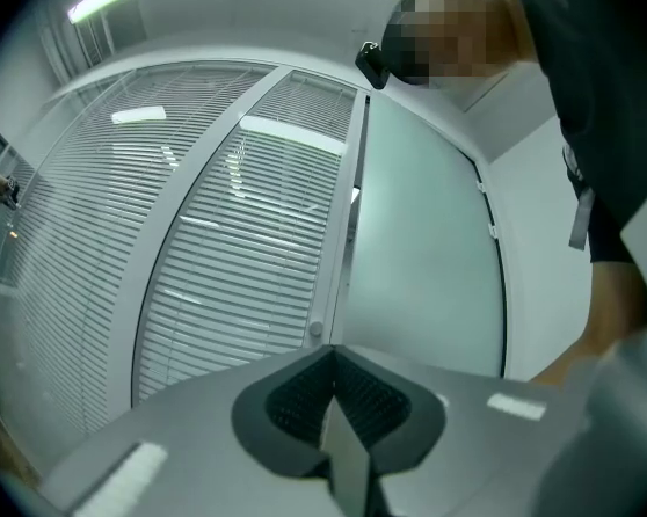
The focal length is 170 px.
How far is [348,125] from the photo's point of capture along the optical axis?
575 millimetres

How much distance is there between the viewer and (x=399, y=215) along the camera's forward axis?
0.519 m

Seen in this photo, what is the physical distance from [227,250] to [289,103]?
617mm

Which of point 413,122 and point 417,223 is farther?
point 413,122

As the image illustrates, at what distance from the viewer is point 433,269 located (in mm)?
492

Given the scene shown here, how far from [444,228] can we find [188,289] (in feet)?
2.594

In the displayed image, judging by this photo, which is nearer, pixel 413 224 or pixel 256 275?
pixel 256 275

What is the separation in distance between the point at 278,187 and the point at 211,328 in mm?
365

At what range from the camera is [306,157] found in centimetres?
48.3

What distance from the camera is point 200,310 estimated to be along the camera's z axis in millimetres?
313

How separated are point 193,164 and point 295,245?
37.0 centimetres

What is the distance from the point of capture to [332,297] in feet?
1.266

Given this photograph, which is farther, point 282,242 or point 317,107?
point 317,107

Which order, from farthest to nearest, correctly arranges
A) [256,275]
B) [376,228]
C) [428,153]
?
[428,153] → [376,228] → [256,275]

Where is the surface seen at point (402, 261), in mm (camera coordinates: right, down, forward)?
(228, 8, 473)

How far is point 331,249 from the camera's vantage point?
416mm

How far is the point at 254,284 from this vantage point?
0.356 metres

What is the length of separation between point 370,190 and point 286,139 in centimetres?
30.9

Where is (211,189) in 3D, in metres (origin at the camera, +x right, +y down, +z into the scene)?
(-0.282, -0.173, 0.388)

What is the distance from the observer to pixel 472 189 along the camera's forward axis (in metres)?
0.715

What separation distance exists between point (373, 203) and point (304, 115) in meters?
0.428

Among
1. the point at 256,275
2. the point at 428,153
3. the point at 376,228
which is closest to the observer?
the point at 256,275

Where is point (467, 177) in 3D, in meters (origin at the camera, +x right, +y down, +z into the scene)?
(0.788, -0.454, 0.740)
